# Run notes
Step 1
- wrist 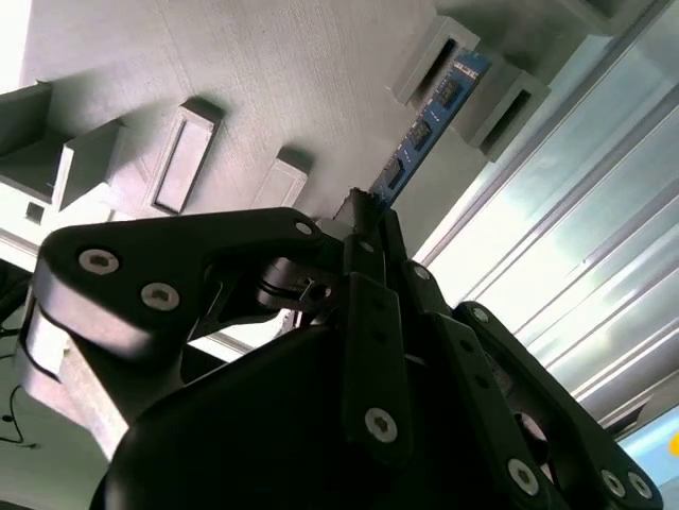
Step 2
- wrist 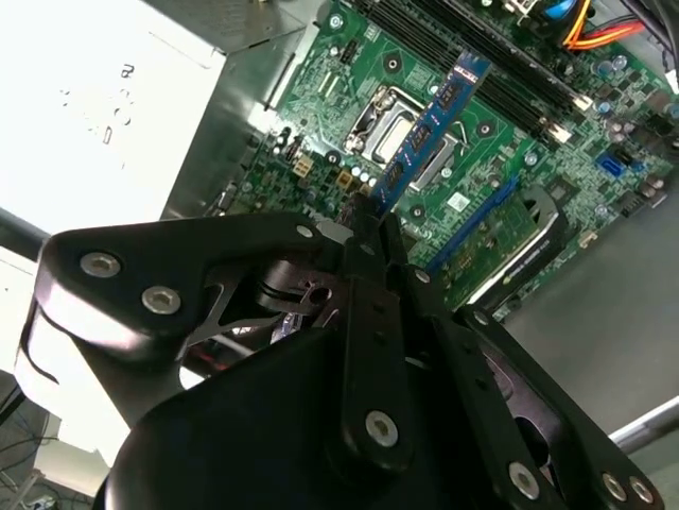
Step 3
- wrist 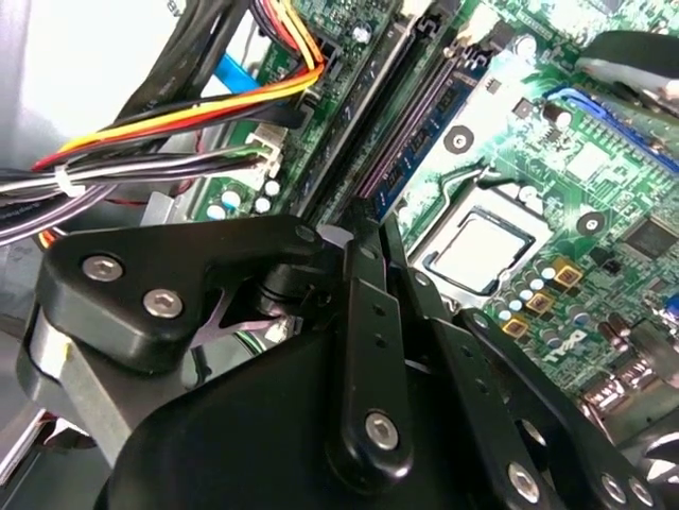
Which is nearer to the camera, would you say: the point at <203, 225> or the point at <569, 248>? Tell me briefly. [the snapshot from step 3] Looks like the point at <203, 225>.
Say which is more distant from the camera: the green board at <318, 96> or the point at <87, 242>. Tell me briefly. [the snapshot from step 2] Probably the green board at <318, 96>.
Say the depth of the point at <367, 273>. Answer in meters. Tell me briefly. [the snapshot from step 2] Roughly 0.113 meters from the viewpoint.
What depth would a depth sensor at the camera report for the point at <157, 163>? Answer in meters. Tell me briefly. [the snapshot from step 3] Around 0.123 meters.
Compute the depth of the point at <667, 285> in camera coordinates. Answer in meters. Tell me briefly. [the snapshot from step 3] About 0.206 meters from the camera.
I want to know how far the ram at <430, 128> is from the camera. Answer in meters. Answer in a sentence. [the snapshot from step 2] The ram at <430, 128> sits about 0.149 meters away.
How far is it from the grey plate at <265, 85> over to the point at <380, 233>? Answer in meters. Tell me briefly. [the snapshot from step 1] Estimated: 0.092 meters.
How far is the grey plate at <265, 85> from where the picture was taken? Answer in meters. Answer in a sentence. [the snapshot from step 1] The grey plate at <265, 85> sits about 0.186 meters away.
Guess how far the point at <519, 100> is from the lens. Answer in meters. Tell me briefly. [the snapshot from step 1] 0.168 meters or so.
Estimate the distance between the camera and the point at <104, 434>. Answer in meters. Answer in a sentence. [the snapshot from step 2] That's 0.071 meters.
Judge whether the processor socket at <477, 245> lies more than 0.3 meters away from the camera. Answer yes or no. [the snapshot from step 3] No.
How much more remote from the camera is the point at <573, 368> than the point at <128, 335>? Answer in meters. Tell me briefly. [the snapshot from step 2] Around 0.203 meters, I think.
